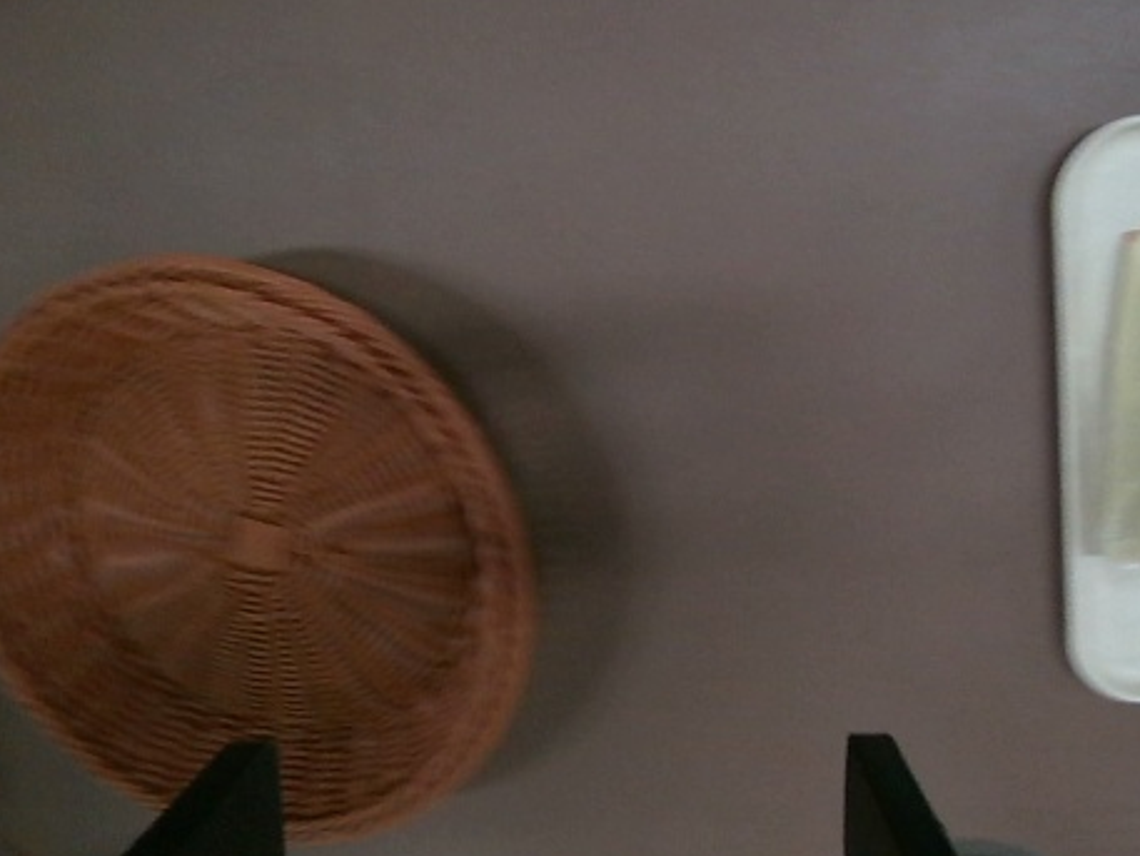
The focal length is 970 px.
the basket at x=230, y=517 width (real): 290 mm
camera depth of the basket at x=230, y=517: 490 mm
